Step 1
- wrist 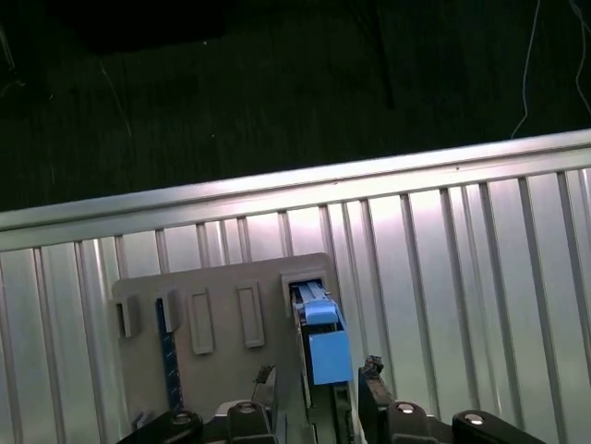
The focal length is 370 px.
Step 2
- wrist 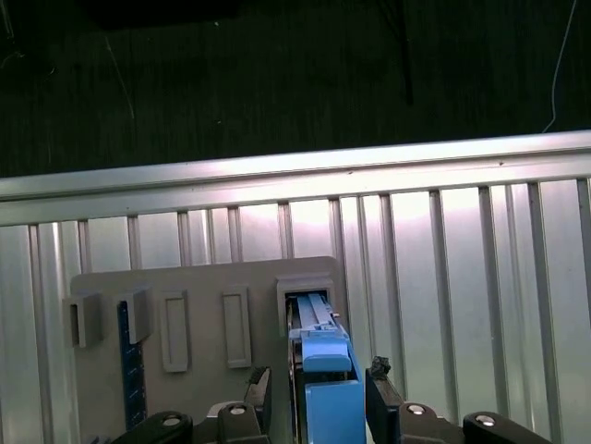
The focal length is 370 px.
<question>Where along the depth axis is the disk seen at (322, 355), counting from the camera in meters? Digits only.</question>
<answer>0.128</answer>
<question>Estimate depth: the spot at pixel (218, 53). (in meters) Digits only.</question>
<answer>1.102</answer>
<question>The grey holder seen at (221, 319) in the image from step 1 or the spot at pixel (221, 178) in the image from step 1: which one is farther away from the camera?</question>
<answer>spot at pixel (221, 178) in the image from step 1</answer>
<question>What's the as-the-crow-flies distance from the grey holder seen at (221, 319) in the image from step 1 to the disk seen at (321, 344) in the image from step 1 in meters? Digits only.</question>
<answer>0.166</answer>
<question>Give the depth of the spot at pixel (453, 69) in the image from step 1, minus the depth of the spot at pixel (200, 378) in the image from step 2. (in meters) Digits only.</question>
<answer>0.922</answer>
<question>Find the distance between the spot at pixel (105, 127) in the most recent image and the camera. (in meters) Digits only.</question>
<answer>1.100</answer>
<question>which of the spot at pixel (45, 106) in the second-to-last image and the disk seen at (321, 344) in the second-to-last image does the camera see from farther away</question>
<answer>spot at pixel (45, 106) in the second-to-last image</answer>
